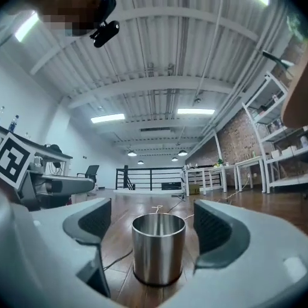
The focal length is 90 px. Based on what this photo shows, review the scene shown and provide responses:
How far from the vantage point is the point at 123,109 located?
9.989ft

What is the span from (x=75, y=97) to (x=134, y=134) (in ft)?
10.806

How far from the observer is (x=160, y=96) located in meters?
2.581

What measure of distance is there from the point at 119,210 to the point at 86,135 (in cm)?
359.9

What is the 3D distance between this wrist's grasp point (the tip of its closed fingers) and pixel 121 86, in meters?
2.673

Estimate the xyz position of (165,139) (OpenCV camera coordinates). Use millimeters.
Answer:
(721, -903, 5500)

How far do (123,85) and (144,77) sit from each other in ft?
1.964

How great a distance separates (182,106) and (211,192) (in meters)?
3.034

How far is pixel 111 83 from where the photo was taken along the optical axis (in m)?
1.986

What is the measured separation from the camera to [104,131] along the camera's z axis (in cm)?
381.7

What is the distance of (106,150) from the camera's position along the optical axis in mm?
4773

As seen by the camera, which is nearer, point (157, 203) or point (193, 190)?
point (157, 203)

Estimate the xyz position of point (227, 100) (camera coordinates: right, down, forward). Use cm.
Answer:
(233.2, -167.2, 217.9)

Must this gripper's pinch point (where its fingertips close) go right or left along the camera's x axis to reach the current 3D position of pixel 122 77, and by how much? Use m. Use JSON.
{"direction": "left", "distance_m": 0.793}

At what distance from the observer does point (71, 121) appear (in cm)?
254.9

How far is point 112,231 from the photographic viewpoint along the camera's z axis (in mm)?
612

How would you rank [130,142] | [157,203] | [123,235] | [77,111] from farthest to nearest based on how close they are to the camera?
[130,142] → [77,111] → [157,203] → [123,235]

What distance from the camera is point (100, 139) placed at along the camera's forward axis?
4332 mm

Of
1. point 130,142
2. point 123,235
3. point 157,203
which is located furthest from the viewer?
point 130,142

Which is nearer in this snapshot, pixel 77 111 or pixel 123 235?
pixel 123 235

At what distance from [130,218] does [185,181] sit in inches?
74.45

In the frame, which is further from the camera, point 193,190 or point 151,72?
point 193,190

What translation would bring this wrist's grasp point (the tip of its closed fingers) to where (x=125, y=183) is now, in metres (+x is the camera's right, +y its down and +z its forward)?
(-1.343, 1.398, 4.065)

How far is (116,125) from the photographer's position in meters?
3.804

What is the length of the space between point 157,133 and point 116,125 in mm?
1933

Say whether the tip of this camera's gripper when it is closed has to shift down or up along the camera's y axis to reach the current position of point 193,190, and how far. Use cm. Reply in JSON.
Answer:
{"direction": "down", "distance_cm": 110.0}

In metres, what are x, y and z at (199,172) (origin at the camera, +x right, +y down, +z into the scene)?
(1.367, 0.557, 2.592)
